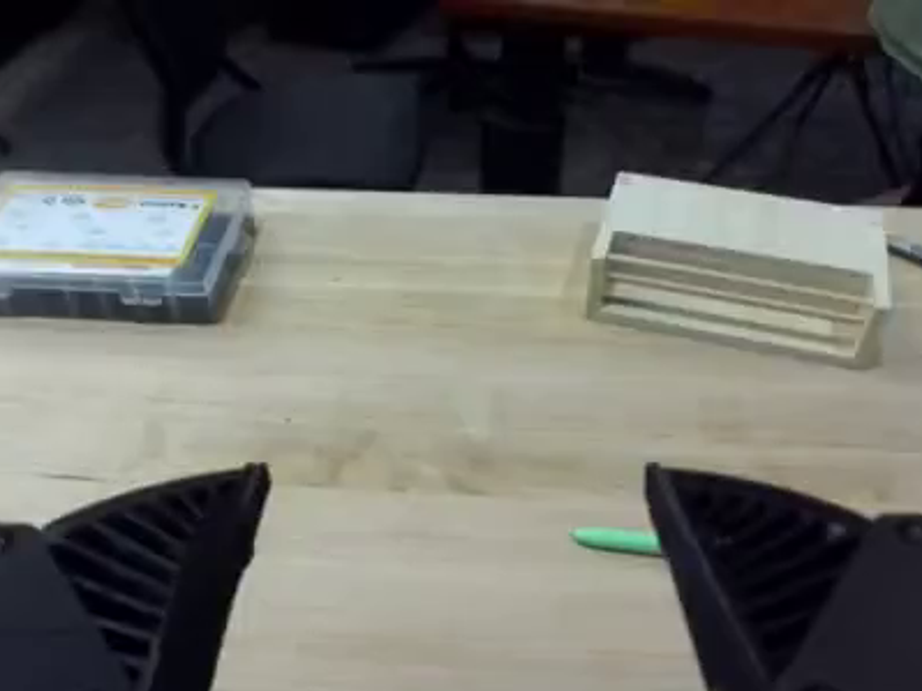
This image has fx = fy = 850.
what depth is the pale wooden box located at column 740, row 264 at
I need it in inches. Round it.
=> 22
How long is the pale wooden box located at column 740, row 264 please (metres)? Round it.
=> 0.18
